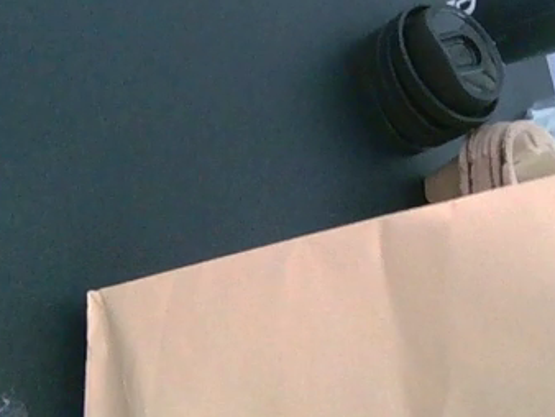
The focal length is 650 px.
range to the spot at (547, 4): 17.9 inches.
range to the spot at (431, 117): 15.7 inches.
range to the spot at (13, 343): 8.7 inches.
range to the spot at (337, 18): 16.1 inches.
range to the spot at (184, 12): 12.3 inches.
range to the spot at (117, 186): 10.5 inches.
